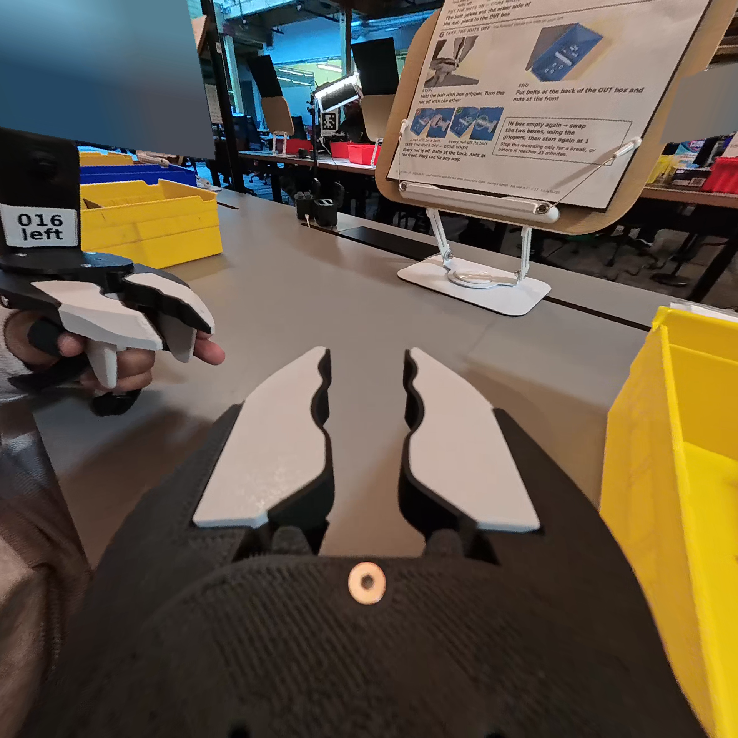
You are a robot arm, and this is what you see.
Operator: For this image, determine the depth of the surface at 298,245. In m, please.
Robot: 0.670 m
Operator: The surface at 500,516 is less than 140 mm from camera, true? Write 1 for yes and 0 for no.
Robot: 1
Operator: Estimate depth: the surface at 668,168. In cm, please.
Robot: 137.0 cm
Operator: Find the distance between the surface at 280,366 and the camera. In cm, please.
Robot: 33.3 cm
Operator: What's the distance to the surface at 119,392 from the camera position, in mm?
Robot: 254 mm
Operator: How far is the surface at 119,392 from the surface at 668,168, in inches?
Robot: 82.6 in
